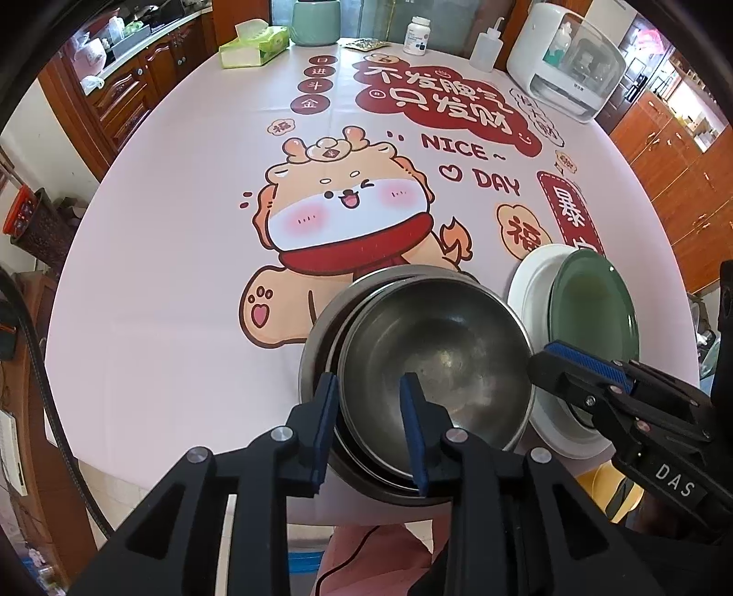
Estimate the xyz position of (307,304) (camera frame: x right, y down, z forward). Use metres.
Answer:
(-0.045, -0.005, 0.219)

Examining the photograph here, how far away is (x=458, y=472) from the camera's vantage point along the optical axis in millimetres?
67

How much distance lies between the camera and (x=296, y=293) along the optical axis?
221 mm

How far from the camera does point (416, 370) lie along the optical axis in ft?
0.503

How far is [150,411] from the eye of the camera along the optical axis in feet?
0.568

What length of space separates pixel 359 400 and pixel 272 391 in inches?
3.44

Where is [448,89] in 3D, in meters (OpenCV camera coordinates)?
(0.152, -0.403, 0.378)

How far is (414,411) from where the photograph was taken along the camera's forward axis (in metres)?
0.094

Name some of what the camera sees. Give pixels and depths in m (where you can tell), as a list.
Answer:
- cartoon dragon [339, 215]: 0.250 m
- white countertop appliance [568, 60]
- clear squeeze bottle [488, 50]
- pink tablecloth [174, 256]: 0.218 m
- green tissue box [254, 46]
- white pill bottle [419, 35]

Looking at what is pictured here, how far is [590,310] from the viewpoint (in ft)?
0.691

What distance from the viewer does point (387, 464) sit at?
124 millimetres

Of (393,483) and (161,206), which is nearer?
(393,483)

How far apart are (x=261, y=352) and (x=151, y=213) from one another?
0.211 meters

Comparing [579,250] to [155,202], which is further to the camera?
[155,202]

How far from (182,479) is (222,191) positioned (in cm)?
27.4

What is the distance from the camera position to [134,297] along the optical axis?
200mm

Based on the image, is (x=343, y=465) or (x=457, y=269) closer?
(x=343, y=465)

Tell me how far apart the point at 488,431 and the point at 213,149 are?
392 mm
